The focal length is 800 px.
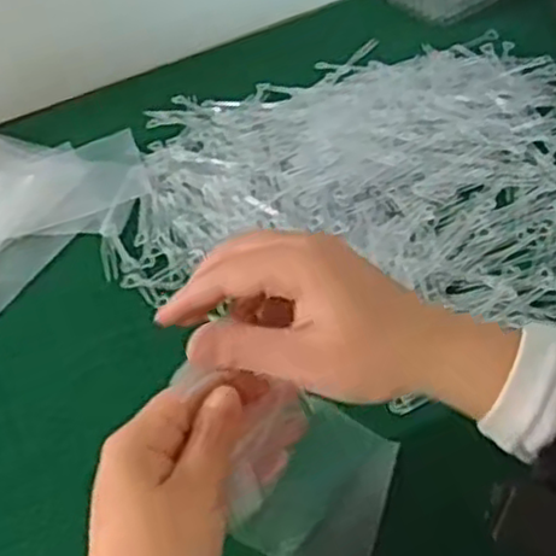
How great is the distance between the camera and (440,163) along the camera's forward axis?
0.60 m

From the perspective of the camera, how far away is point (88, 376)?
52.0 centimetres

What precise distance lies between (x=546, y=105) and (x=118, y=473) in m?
0.47

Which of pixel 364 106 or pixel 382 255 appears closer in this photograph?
pixel 382 255

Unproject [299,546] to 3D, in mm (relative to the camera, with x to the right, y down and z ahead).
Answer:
(13, 140, 427)

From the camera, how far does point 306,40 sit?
0.78m

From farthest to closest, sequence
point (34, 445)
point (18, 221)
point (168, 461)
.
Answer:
point (18, 221)
point (34, 445)
point (168, 461)

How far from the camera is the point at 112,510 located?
0.35 meters

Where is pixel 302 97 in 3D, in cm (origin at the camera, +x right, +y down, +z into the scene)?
(2.1, -15.2, 66.9)

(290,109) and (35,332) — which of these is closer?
(35,332)

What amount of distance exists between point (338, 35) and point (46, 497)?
50.9cm

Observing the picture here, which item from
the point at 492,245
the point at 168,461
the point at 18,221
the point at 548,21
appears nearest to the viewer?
the point at 168,461

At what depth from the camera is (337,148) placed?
1.966ft

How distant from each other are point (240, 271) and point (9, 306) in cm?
26.4

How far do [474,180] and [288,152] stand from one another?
14.2cm

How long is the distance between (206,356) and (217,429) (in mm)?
42

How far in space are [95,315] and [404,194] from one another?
229 mm

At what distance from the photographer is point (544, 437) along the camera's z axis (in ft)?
1.11

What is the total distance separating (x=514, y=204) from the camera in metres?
0.57

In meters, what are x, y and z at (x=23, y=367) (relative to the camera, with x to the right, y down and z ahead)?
(-0.154, 0.054, 0.530)

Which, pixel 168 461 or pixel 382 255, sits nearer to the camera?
pixel 168 461

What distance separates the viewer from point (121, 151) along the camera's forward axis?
65.2cm

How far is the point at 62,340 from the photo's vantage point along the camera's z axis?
54.3 cm
